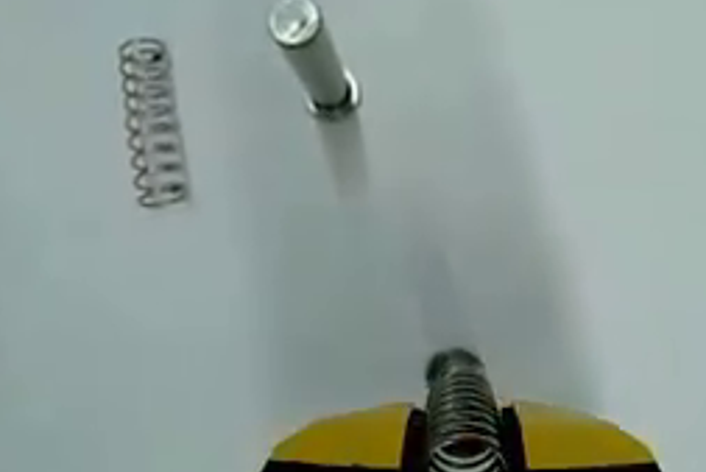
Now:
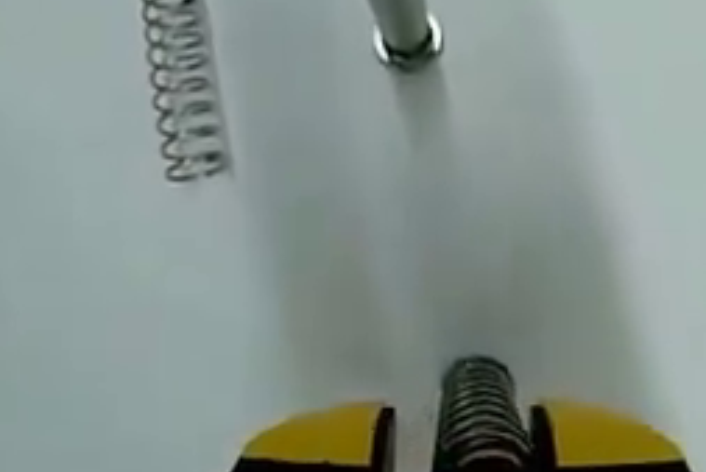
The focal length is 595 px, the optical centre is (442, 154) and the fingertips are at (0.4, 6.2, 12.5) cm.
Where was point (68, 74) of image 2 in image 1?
[54, 115]
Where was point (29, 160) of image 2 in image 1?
[20, 188]
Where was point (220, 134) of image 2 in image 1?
[182, 169]
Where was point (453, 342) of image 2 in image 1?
[415, 345]
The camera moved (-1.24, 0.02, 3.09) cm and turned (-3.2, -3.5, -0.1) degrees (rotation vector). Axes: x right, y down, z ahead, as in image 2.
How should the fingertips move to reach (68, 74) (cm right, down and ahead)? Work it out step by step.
In image 1: (54, 115)
Lens distortion: too large to triangulate
Depth by eye ≈ 14.6 cm
Right of the camera ≈ -10.8 cm
Down from the camera ≈ -2.3 cm
Offset = (right, down, depth) − fingertips = (-10.8, -2.3, 14.6) − (0.4, 6.2, 12.5) = (-11.2, -8.5, 2.1) cm
Between the fingers? no
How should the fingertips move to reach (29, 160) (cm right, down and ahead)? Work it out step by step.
In image 1: (20, 188)
Lens distortion: too large to triangulate
Depth by eye ≈ 14.3 cm
Right of the camera ≈ -12.0 cm
Down from the camera ≈ 0.2 cm
Offset = (right, down, depth) − fingertips = (-12.0, 0.2, 14.3) − (0.4, 6.2, 12.5) = (-12.4, -6.0, 1.8) cm
Between the fingers? no
